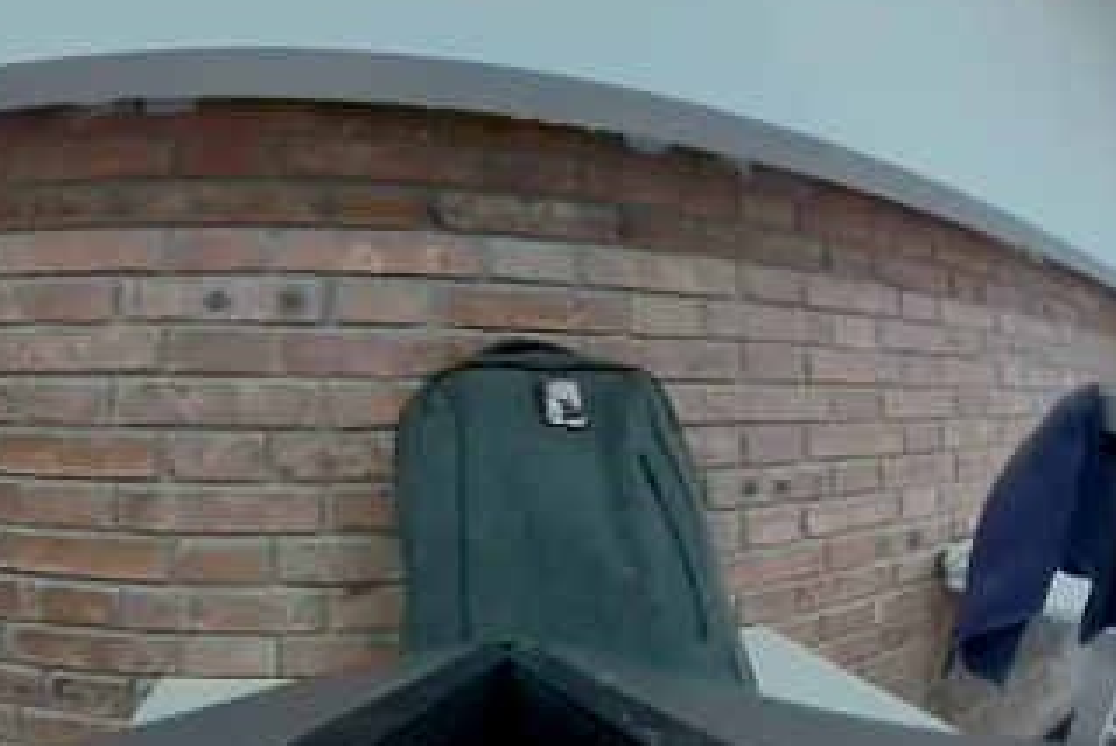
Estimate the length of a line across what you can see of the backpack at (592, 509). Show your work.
Actual span: about 26.7 cm
Edge pixels: (397, 487), (703, 522)
Apparent span = sqrt((703 - 397)^2 + (522 - 487)^2) = 308 px
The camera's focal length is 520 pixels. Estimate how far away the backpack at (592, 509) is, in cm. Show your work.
Distance from the camera = focal length * actual span / apparent span = 520 * 26.7 / 308 = 45.1 cm
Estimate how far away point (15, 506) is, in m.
0.487
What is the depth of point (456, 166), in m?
0.607
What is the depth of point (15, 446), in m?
0.490
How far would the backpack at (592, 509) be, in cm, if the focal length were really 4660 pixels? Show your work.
Distance from the camera = focal length * actual span / apparent span = 4660 * 26.7 / 308 = 404.0 cm
